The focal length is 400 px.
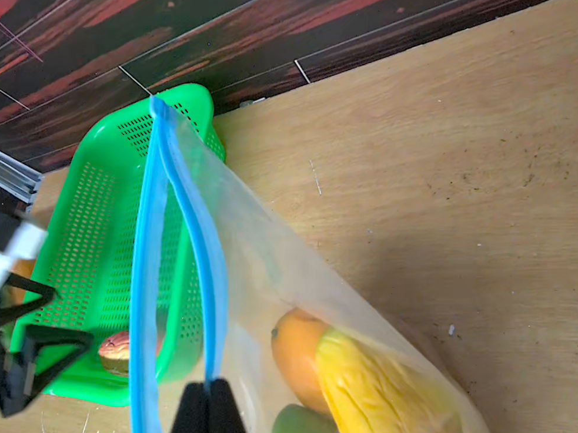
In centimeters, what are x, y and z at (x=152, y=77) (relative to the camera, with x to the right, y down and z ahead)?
(-20.0, -19.3, 54.2)

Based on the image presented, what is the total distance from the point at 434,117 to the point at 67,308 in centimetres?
50.7

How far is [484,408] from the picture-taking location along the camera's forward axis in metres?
0.349

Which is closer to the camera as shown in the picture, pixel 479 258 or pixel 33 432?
pixel 479 258

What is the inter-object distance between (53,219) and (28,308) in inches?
8.95

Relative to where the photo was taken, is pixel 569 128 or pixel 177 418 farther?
pixel 569 128

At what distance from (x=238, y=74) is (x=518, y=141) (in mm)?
327

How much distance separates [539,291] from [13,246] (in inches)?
16.62

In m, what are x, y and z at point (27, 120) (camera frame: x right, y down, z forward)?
(-0.478, -0.164, 0.629)

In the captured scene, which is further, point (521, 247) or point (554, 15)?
point (554, 15)

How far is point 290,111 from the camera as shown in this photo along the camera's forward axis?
54.6cm

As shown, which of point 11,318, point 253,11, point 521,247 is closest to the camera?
point 11,318

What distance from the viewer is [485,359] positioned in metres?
0.361

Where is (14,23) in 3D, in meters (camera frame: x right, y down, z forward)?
(-0.363, -0.241, 0.441)

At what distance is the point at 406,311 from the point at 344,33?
0.993ft

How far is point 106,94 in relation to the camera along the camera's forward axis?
574 millimetres

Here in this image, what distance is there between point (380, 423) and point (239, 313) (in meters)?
0.107

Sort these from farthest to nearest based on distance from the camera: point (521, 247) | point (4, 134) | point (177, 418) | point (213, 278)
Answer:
1. point (4, 134)
2. point (521, 247)
3. point (213, 278)
4. point (177, 418)

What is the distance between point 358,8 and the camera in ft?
1.512

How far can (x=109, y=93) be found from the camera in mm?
570

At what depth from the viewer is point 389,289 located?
408 mm

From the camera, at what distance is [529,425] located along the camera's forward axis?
1.107 ft

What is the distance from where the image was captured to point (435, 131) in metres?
0.454
